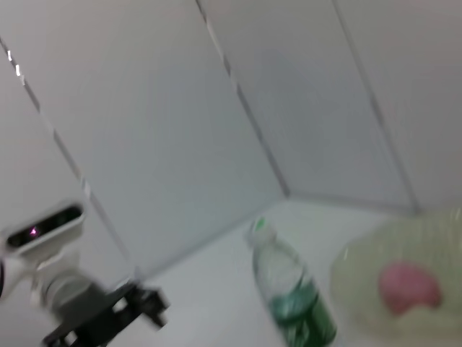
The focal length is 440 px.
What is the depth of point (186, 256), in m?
0.987
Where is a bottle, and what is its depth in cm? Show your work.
Position in the image: (289, 292)
Edge pixels: (263, 297), (309, 274)
Size in the image = sqrt((309 - 263)**2 + (297 - 274)**2) = 51 px
True size ~ 5.4 cm
Depth = focal length * true size / size in the image = 440 * 5.4 / 51 = 46.6 cm
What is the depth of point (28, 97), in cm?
85.9
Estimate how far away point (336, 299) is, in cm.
48.4
